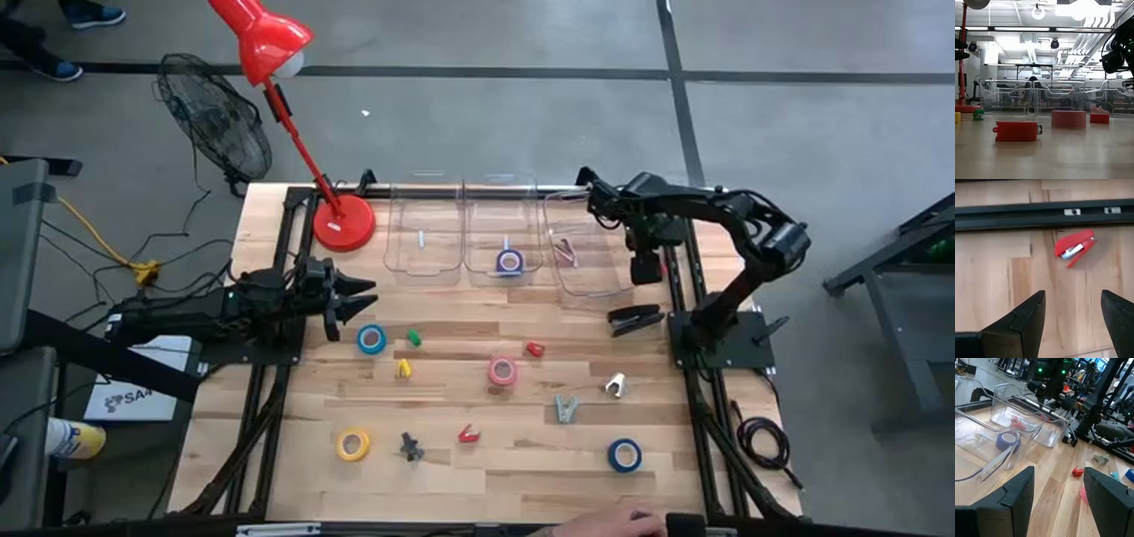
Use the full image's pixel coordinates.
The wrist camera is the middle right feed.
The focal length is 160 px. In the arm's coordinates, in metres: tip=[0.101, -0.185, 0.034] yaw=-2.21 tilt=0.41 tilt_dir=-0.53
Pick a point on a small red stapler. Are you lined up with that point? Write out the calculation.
Small red stapler: pixel (1075, 246)
Spot straight below the gripper: (1073, 289)
Offset right in the image ~ 0.001 m
Offset up in the image ~ 0.041 m
Image right, in the arm's axes = (cos(yaw), sin(yaw)) = (cos(-2.21), sin(-2.21)) = (-0.597, -0.803)
Image up, in the arm's axes = (-sin(yaw), cos(yaw)) = (0.803, -0.597)
Move = offset right * image right + offset up * image up = 0.001 * (-0.597, -0.803) + 0.041 * (0.803, -0.597) = (0.032, -0.025) m
Target = tip + move = (0.101, -0.185) + (0.032, -0.025) = (0.133, -0.210) m
Distance to move = sqrt(0.032**2 + (-0.025)**2) = 0.041 m
Lined up (within 0.02 m)? 0.041 >= 0.02, so no
